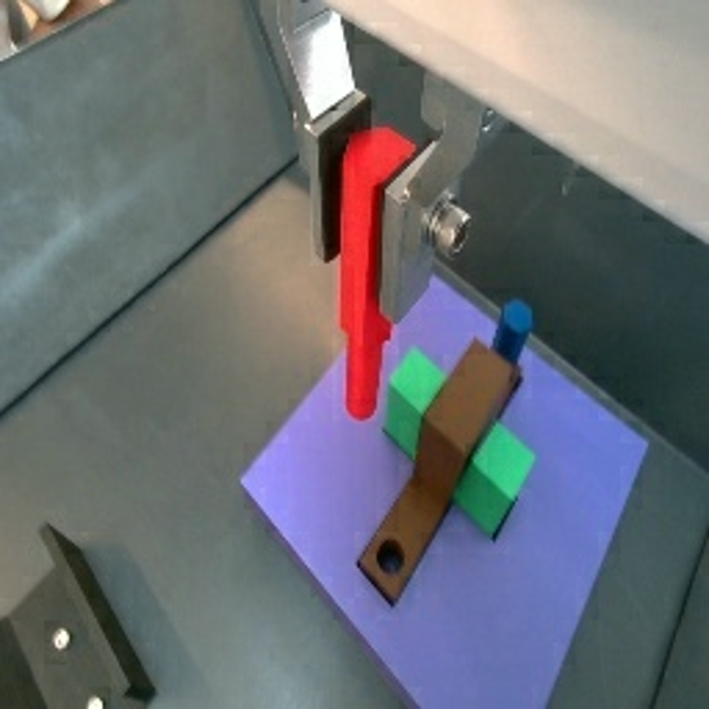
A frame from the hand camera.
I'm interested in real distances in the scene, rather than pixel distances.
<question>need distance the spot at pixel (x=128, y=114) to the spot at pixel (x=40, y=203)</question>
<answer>4.6 inches</answer>
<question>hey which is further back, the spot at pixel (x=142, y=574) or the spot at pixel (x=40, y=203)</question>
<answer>It would be the spot at pixel (x=40, y=203).</answer>
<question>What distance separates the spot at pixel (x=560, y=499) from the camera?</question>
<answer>Its depth is about 12.7 inches.</answer>
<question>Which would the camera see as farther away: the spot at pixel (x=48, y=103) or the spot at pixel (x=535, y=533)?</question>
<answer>The spot at pixel (x=48, y=103) is more distant.</answer>
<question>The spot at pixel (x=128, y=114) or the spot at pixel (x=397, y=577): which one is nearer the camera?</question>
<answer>Going with the spot at pixel (x=397, y=577).</answer>
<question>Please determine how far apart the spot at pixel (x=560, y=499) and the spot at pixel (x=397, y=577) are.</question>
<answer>5.3 inches or so.</answer>
